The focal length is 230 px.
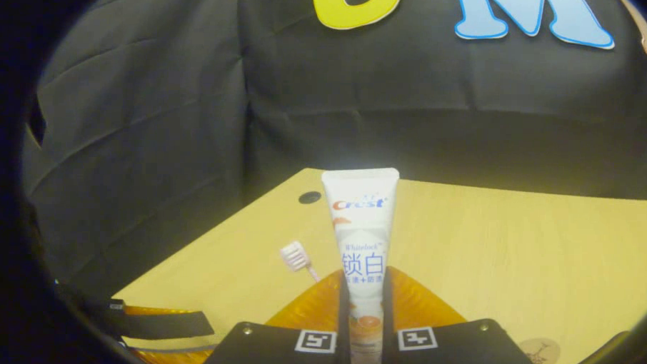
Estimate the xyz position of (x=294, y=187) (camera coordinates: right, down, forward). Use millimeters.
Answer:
(-80, 17, 629)

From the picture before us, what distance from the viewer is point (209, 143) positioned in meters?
0.82

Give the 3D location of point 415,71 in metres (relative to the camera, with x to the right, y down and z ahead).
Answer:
(0.200, -0.288, 0.432)

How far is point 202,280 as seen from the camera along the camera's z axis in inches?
13.24

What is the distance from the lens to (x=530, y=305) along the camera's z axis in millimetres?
144

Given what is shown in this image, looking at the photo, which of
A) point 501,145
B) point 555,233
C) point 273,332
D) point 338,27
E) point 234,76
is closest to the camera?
point 273,332

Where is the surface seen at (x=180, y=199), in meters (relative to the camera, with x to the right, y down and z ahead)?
(-0.587, 0.083, 0.798)

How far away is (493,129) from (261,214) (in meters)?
0.56

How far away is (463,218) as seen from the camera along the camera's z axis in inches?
13.61

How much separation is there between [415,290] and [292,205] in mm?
448

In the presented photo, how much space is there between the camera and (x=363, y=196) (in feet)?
0.35

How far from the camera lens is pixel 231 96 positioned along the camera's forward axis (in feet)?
2.69

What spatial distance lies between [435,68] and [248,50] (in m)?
0.78

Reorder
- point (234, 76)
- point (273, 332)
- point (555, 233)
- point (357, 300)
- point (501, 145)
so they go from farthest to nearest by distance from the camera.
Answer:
point (234, 76)
point (501, 145)
point (555, 233)
point (357, 300)
point (273, 332)

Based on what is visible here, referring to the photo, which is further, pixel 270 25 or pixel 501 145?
pixel 270 25

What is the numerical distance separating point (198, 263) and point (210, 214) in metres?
0.54

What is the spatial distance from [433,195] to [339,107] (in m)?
0.38

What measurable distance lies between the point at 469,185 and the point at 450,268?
0.29m

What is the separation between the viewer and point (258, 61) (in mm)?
771

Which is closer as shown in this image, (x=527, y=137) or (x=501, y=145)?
(x=527, y=137)

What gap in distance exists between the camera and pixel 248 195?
0.97 meters

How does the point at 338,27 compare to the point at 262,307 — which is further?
the point at 338,27

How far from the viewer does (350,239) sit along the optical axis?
0.11m
